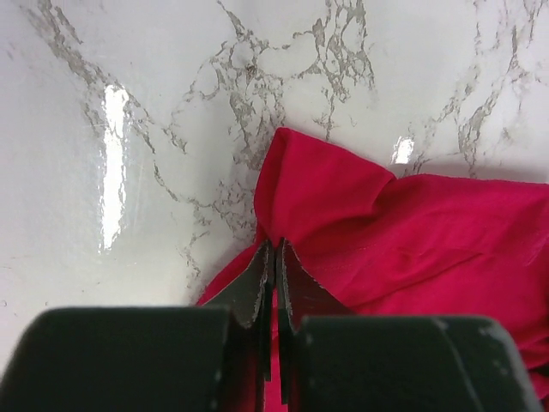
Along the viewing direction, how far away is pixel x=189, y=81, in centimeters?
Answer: 13
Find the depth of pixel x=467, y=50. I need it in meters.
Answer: 0.14
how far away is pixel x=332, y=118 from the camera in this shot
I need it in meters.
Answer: 0.14
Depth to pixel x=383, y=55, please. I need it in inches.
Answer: 5
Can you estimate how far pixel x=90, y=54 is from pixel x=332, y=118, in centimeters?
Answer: 9
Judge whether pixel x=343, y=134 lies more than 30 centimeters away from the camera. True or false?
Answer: false
